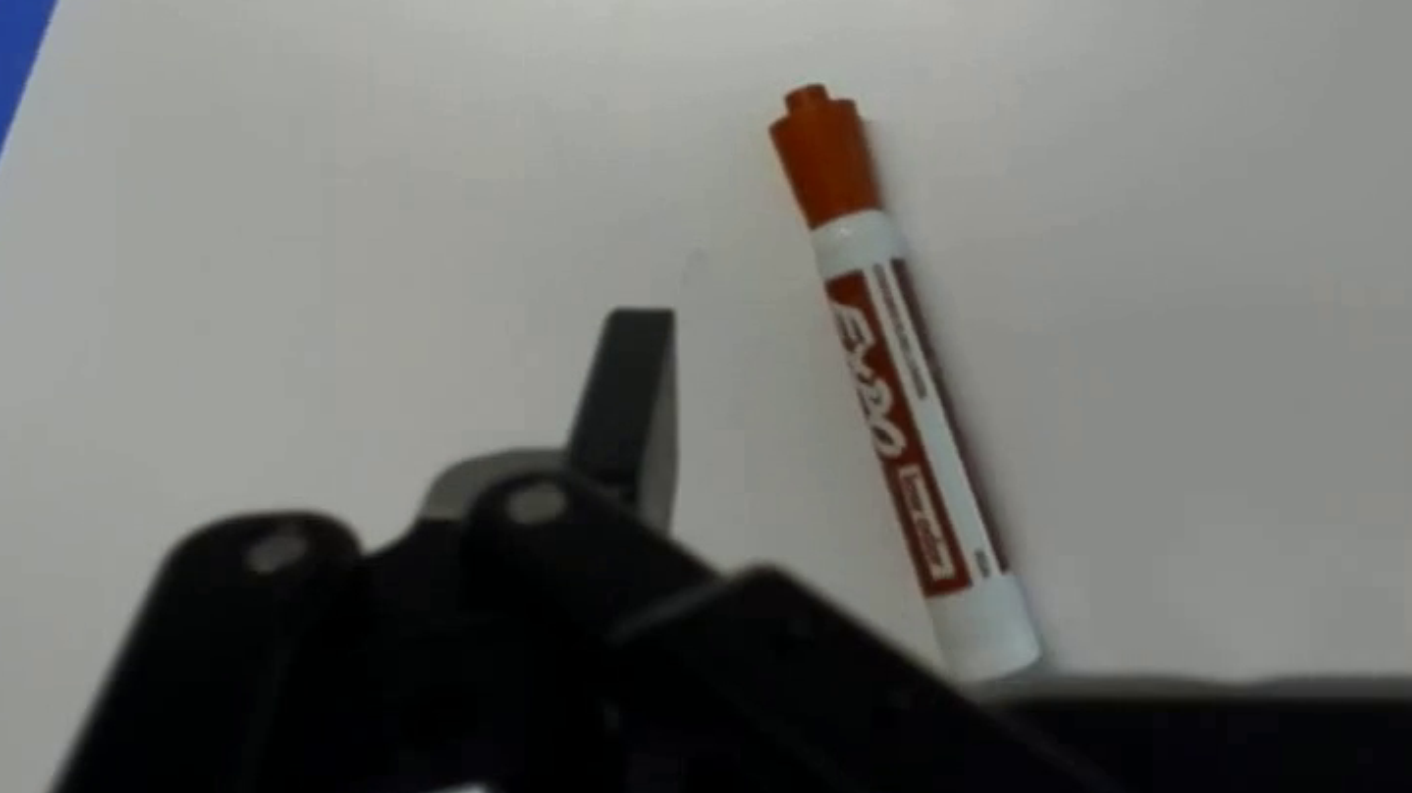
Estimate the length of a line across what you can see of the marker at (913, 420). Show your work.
Real span ≈ 12.0 cm
Edge pixels: (802, 89), (999, 674)
Span in pixels = √((999 - 802)² + (674 - 89)²) = 617 px
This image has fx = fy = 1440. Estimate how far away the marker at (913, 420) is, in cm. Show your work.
Distance from the camera = focal length × real span / span in pixels = 1440 × 12.0 / 617 = 28.0 cm
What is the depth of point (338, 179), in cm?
31.4
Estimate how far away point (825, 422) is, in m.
0.29
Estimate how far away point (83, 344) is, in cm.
32.0
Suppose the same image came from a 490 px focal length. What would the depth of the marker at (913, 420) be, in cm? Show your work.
Distance from the camera = focal length × real span / span in pixels = 490 × 12.0 / 617 = 9.5 cm
